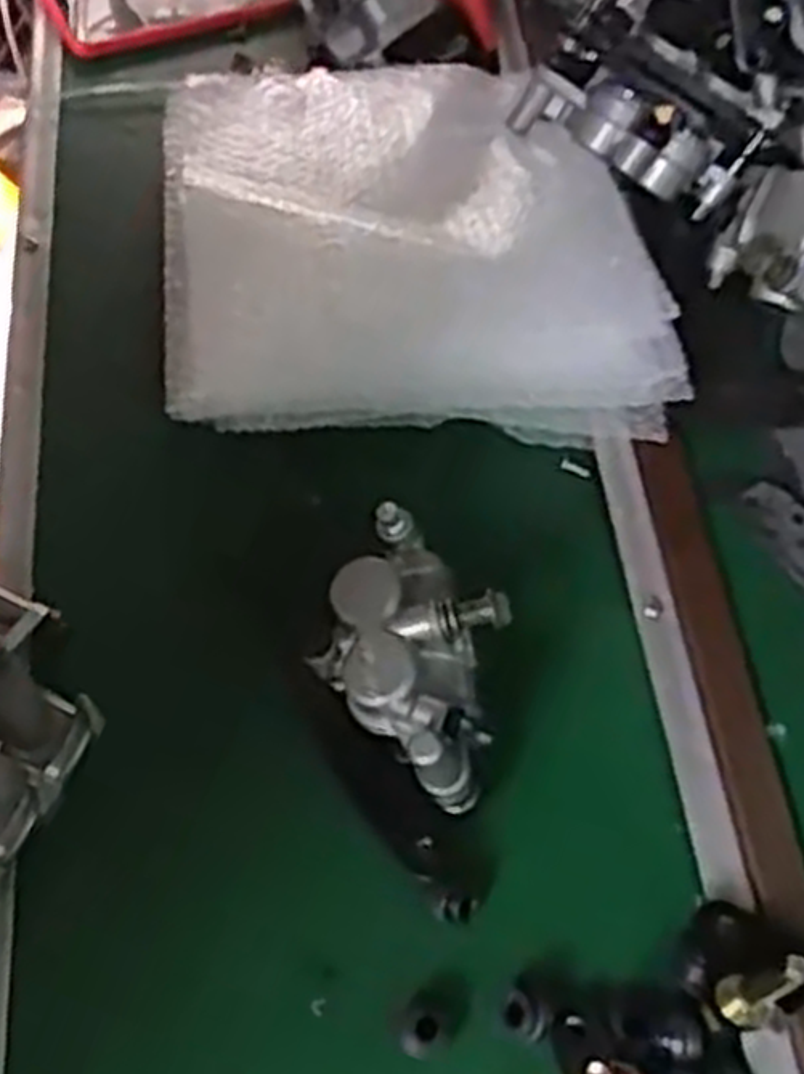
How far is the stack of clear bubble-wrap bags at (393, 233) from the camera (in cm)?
57.2
